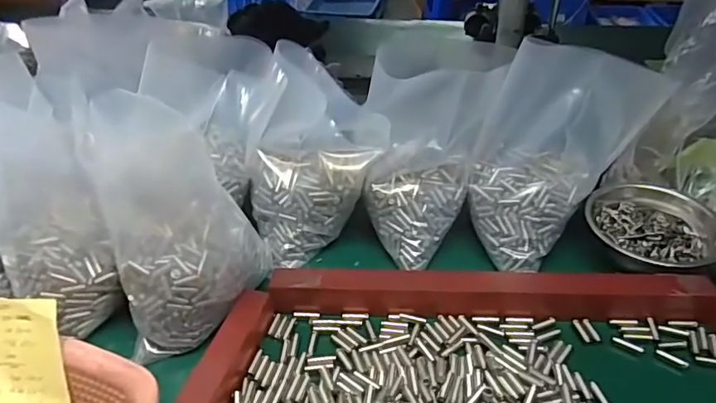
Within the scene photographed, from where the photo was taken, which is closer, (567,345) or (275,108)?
(567,345)

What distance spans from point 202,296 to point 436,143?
9.76 inches

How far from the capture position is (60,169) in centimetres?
45.7

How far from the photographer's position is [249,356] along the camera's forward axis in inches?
17.91

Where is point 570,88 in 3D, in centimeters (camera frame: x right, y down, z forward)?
(19.4, -10.3, 47.5)

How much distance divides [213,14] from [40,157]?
1.473 feet

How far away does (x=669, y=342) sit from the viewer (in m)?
0.454

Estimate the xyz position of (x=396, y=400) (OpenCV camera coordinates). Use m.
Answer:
(0.030, 0.156, 0.411)

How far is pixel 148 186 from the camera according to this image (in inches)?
19.79

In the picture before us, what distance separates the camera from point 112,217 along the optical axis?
1.478 ft

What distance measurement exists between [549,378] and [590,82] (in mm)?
260

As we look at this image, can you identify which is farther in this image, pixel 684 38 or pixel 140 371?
pixel 684 38

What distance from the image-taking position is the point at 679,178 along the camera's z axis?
0.569 m

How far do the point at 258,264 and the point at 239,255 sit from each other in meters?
0.048

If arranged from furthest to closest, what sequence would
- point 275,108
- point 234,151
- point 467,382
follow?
point 234,151
point 275,108
point 467,382

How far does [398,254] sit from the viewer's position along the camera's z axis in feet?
1.772

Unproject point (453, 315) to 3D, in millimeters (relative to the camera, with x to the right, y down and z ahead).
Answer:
(90, 107, 489)

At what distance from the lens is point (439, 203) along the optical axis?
1.749 feet

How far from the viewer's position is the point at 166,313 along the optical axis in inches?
17.26

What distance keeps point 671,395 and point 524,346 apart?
116 mm

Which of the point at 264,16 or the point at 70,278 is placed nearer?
the point at 70,278

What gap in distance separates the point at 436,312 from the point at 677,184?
311 mm

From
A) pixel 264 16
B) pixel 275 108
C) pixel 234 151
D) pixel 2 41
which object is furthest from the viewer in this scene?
pixel 264 16
